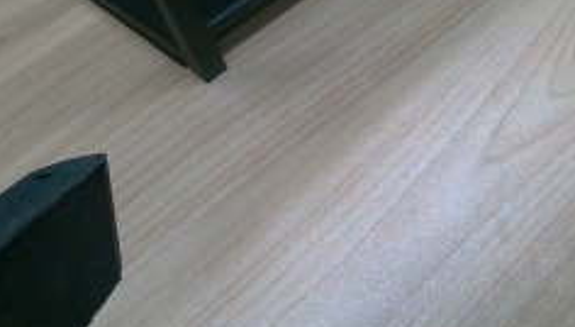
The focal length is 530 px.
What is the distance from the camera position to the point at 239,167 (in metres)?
0.155

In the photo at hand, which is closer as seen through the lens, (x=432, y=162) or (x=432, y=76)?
(x=432, y=162)

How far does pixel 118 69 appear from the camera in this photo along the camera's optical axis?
20.1cm

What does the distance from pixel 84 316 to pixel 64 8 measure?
0.654ft

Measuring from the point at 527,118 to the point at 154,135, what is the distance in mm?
113

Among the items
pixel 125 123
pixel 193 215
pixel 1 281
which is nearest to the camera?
pixel 1 281

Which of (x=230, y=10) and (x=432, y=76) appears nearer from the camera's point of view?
(x=432, y=76)

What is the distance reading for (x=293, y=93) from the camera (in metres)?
0.170

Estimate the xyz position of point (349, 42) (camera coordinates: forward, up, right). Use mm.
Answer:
(180, 42, 22)

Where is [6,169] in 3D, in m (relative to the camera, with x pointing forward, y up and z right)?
(0.180, -0.002, -0.094)

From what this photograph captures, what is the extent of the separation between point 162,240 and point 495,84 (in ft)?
0.343

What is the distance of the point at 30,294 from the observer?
69 millimetres

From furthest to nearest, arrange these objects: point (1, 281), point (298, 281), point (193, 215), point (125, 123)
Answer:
point (125, 123)
point (193, 215)
point (298, 281)
point (1, 281)

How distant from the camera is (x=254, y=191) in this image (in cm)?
14.8

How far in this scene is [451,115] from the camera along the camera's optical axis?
0.484ft

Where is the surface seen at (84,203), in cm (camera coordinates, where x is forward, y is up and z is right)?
(8.0, -0.6, -3.0)

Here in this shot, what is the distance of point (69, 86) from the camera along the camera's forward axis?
0.202 meters

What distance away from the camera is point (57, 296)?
0.245 ft

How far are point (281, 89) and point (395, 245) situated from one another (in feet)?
0.229

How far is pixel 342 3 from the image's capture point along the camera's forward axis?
196mm

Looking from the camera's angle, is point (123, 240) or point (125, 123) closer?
point (123, 240)

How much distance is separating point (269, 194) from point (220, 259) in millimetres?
22

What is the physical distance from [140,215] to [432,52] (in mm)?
103
